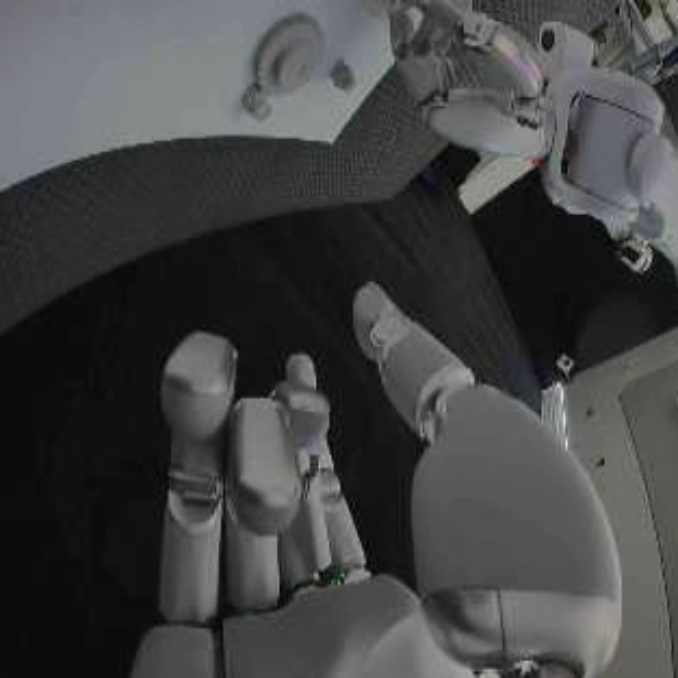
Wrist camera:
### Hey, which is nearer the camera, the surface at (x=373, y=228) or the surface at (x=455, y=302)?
surface at (x=373, y=228)

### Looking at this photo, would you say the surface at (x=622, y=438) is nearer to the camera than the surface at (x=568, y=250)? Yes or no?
yes

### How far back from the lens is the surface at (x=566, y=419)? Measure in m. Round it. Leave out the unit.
2.0

